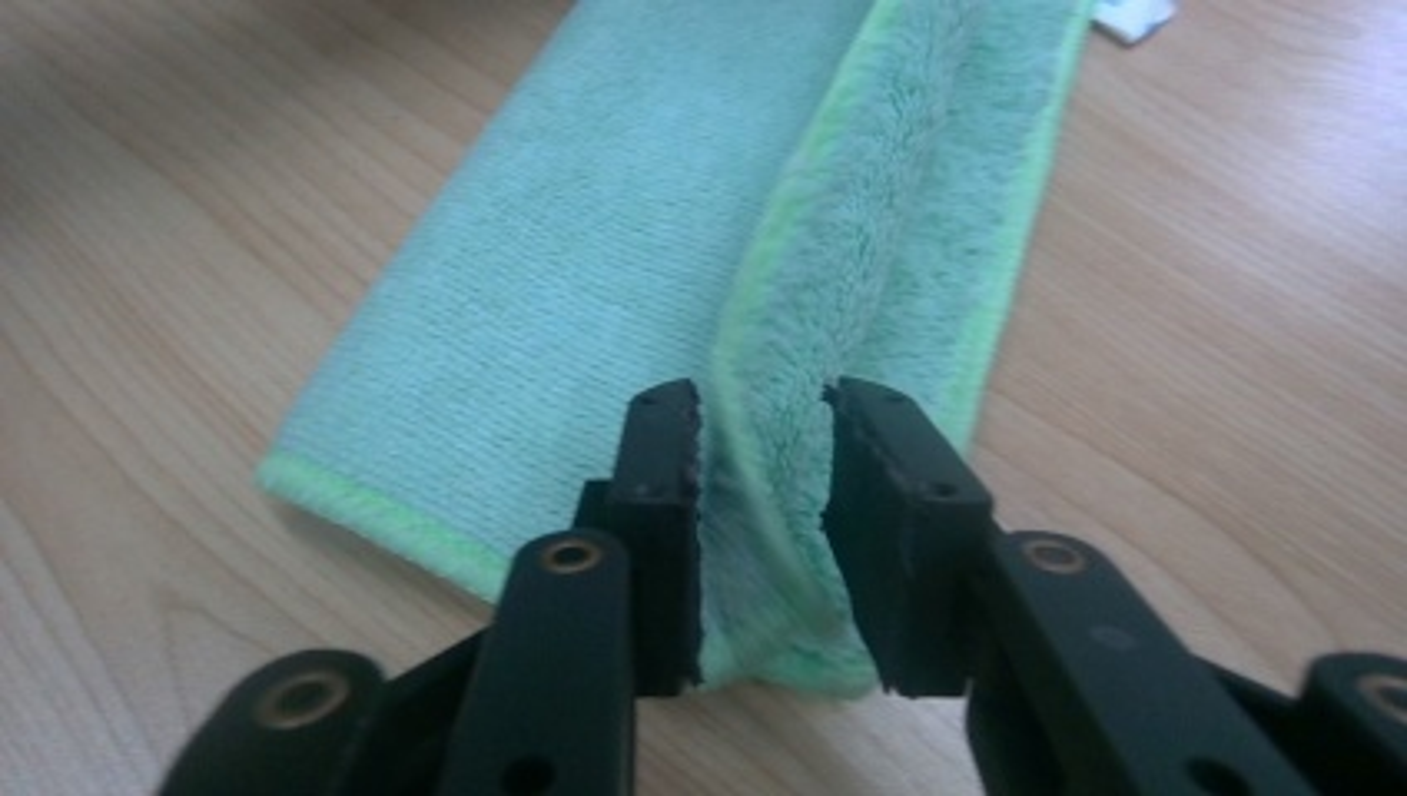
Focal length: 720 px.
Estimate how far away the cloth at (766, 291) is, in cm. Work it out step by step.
True span ≈ 12.7 cm
Opposite edges: (456, 171), (988, 377)
Apparent span = √((988 − 456)² + (377 − 171)²) = 570 px
Depth = focal length × true span / apparent span = 720 × 12.7 / 570 = 16.0 cm
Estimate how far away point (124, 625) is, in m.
0.130
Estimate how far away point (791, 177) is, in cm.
14.5
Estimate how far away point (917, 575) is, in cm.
7.3
